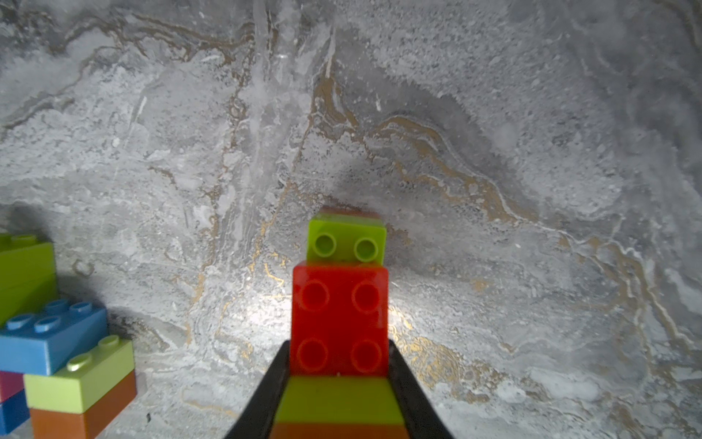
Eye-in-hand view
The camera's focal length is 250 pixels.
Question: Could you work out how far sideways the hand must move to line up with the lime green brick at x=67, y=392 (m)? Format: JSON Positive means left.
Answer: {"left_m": 0.143}

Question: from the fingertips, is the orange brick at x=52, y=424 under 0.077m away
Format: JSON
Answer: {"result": false}

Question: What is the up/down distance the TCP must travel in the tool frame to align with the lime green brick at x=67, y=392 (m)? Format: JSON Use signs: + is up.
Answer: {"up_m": -0.046}

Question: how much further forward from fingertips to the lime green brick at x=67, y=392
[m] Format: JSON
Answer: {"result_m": 0.012}

